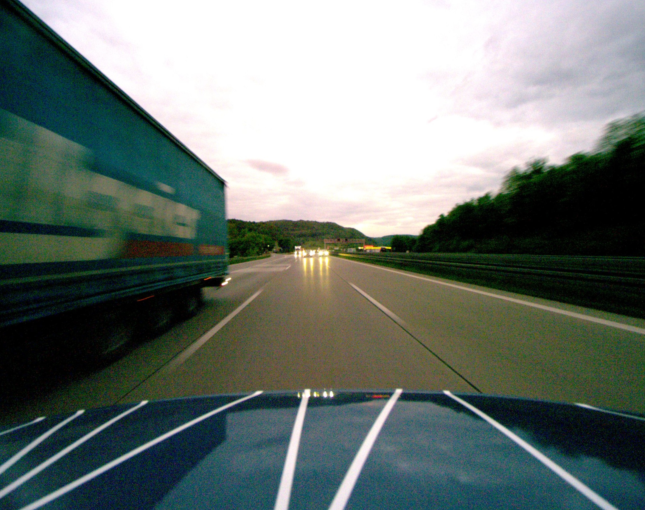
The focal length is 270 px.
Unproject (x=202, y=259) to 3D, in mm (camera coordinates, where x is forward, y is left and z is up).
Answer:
(6937, 3162, -132)

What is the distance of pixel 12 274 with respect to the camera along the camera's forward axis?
238 cm

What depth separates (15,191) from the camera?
245 centimetres

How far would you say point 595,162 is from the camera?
3924 centimetres

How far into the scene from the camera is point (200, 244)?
686 centimetres

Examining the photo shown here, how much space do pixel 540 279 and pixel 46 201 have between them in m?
11.3

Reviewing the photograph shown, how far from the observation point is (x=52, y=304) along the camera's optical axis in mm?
2759

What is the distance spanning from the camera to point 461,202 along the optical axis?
238 feet

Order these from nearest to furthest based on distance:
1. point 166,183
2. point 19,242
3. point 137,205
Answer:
point 19,242
point 137,205
point 166,183

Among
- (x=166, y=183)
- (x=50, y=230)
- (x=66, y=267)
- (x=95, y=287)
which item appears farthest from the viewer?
(x=166, y=183)

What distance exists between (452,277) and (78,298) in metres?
14.2

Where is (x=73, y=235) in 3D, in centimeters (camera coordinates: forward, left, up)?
(308, 299, 23)

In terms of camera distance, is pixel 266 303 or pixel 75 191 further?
pixel 266 303

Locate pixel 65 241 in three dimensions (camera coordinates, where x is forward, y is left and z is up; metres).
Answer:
(2.96, 2.97, 0.16)

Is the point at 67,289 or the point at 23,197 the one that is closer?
the point at 23,197

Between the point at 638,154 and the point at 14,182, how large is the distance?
50.1 meters

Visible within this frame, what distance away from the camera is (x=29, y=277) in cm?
253

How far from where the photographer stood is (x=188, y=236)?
621 centimetres

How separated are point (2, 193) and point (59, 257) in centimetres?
81

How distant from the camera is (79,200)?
317 cm

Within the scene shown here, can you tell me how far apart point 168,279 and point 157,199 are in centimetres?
153

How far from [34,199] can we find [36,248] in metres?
0.50

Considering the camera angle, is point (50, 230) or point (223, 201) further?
point (223, 201)
